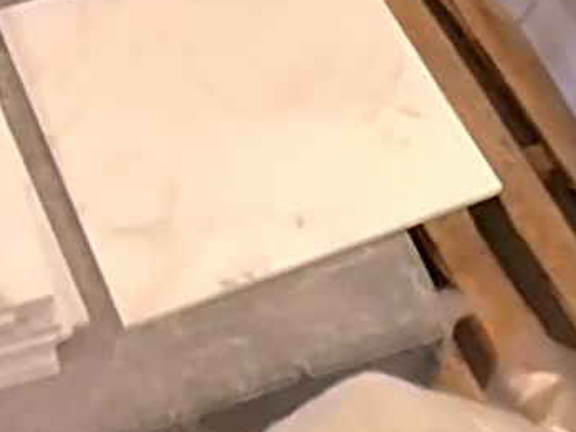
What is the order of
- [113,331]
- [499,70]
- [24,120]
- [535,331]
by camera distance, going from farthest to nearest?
[499,70] > [535,331] > [24,120] > [113,331]

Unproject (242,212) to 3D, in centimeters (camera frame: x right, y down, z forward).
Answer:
(-3.4, -0.3, 82.7)

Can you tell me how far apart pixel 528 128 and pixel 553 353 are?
1.087 ft

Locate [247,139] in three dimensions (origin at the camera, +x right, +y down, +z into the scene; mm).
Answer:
(-32, -59, 862)

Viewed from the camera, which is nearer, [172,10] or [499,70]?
[172,10]

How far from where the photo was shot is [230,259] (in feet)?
2.642

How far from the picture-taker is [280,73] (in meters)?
0.901

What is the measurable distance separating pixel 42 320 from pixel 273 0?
1.196 ft

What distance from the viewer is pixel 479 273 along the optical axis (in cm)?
139.8

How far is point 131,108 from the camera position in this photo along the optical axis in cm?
87.3

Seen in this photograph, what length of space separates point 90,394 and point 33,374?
0.043m

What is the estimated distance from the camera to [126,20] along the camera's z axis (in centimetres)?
92.6

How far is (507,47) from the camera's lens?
5.249ft

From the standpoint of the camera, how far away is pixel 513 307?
4.592 feet

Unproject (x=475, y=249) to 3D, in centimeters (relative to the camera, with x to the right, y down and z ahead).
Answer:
(22.9, 4.0, 139.8)

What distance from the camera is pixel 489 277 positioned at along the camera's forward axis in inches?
55.02

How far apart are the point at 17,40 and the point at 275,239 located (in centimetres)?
27.8

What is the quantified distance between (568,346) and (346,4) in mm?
634

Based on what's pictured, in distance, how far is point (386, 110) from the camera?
889 mm

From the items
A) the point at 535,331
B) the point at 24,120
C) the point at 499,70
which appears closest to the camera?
the point at 24,120

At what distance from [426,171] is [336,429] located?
1.703ft

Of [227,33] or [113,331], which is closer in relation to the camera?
[113,331]

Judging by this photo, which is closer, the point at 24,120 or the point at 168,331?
the point at 168,331
